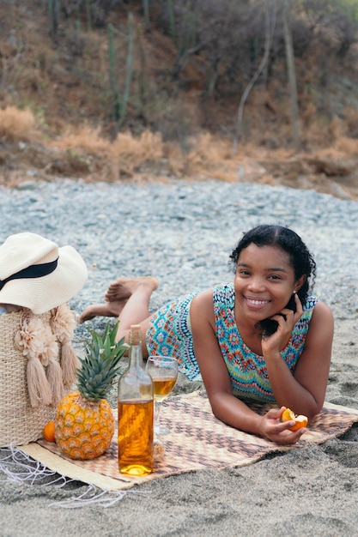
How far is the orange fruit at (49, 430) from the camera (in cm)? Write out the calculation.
Endpoints: (52, 420), (52, 442)
Physical span ~ 10.7 cm
Apparent span = 442 - 420 = 22 px
Focal length ~ 680 px
Distance from the camera = focal length * physical span / apparent span = 680 * 10.7 / 22 = 330.7 cm
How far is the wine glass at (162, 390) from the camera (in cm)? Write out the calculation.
Endpoints: (162, 356), (162, 435)
Physical span ~ 34.6 cm
Apparent span = 435 - 356 = 79 px
Distance from the camera = focal length * physical span / apparent span = 680 * 34.6 / 79 = 297.8 cm
